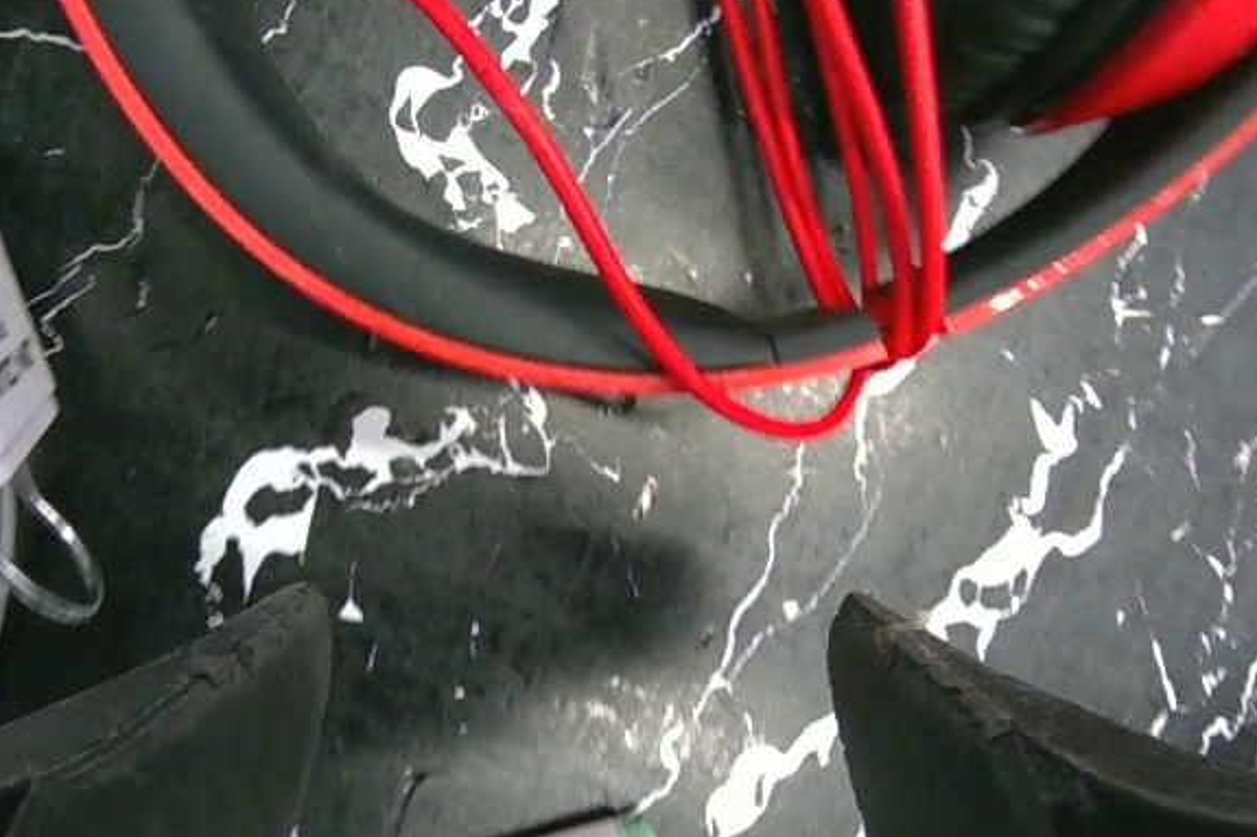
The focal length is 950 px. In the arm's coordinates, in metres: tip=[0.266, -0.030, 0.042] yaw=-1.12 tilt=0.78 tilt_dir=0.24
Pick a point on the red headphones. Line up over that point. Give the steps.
Red headphones: at (1177, 49)
Going straight down, the gripper lands at: (550, 581)
Error right in the image ~ 0.068 m
Error up in the image ~ 0.077 m
Image right, in the arm's axes = (cos(yaw), sin(yaw)) = (cos(-1.12), sin(-1.12)) = (0.436, -0.900)
Image up, in the arm's axes = (-sin(yaw), cos(yaw)) = (0.900, 0.436)
Move = error right * image right + error up * image up = 0.068 * (0.436, -0.900) + 0.077 * (0.900, 0.436) = (0.099, -0.028) m
New position = tip + move = (0.266, -0.030) + (0.099, -0.028) = (0.365, -0.058) m
Length of the move = sqrt(0.099**2 + (-0.028)**2) = 0.103 m
Lined up to begin with (within 0.02 m)? 0.103 >= 0.02, so no
